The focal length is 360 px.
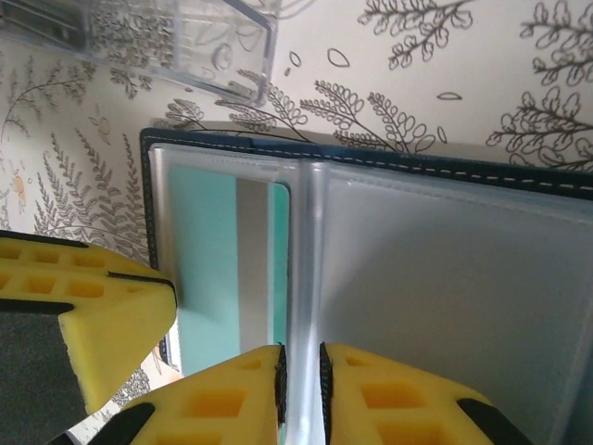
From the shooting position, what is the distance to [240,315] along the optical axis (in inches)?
4.86

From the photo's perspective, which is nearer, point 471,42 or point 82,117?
point 471,42

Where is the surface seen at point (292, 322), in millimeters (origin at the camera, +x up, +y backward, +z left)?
(-31, -111, 2)

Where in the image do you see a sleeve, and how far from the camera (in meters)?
(306,260), 0.105 meters

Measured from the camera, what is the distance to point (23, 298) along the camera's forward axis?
94 millimetres

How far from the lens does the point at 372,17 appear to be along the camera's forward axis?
83mm

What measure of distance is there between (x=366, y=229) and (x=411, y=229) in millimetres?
12

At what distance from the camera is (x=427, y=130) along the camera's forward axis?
0.265ft

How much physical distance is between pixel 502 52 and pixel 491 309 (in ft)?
0.17

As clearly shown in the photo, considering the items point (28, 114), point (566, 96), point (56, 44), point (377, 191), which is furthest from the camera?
point (28, 114)

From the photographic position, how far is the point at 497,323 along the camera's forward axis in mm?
78

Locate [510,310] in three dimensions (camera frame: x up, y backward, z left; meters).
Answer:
(-0.019, -0.076, -0.045)

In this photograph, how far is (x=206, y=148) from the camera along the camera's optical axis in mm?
121

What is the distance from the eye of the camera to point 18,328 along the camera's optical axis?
3.47 inches

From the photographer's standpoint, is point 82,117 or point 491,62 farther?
point 82,117

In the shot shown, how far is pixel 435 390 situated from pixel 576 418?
0.03m

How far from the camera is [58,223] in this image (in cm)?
21.2
